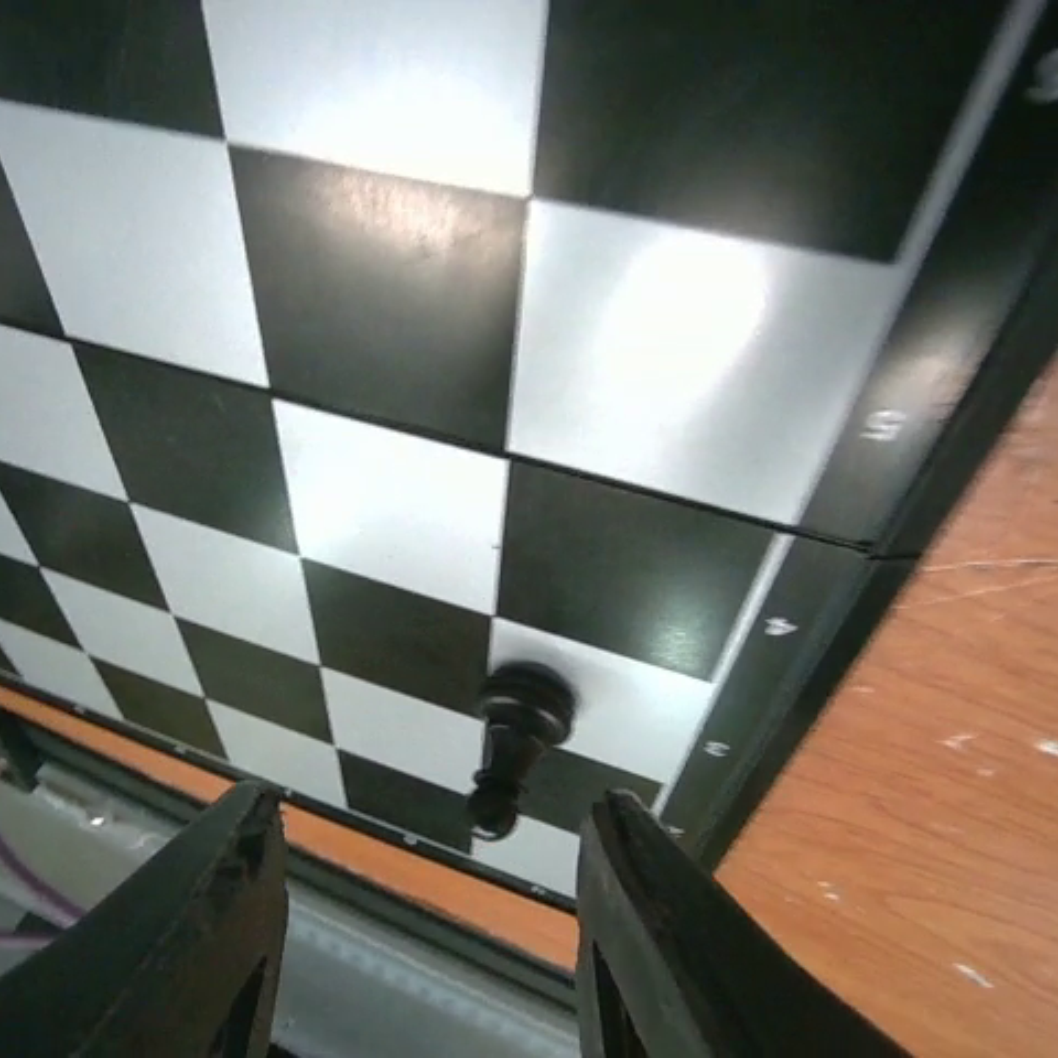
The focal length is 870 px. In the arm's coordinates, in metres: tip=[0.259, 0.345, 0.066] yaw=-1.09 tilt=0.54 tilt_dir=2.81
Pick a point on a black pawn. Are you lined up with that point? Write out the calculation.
Black pawn: at (525, 699)
Where the gripper would land: (545, 585)
Offset right in the picture: about 0.000 m
Offset up in the picture: about -0.021 m
Picture right, in the arm's axes = (cos(yaw), sin(yaw)) = (cos(-1.09), sin(-1.09)) = (0.462, -0.887)
Picture up, in the arm's axes = (-sin(yaw), cos(yaw)) = (0.887, 0.462)
Move = offset right * picture right + offset up * picture up = 0.000 * (0.462, -0.887) + (-0.021) * (0.887, 0.462) = (-0.019, -0.010) m
New position = tip + move = (0.259, 0.345) + (-0.019, -0.010) = (0.240, 0.335) m
Distance to move = sqrt((-0.019)^2 + (-0.010)^2) = 0.021 m
Lined up (within 0.02 m)? 0.021 >= 0.02, so no
